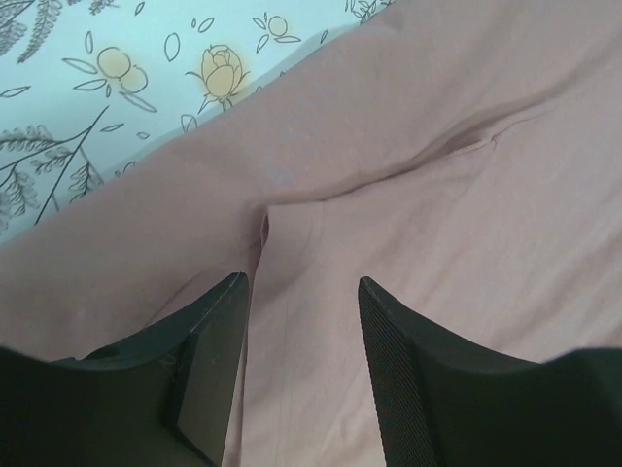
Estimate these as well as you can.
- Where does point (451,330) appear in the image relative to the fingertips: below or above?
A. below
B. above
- A. below
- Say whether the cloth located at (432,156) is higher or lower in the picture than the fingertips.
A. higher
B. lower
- A. higher
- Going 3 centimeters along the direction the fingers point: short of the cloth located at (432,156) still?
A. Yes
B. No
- A. Yes
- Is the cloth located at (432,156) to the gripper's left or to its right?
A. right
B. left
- A. right
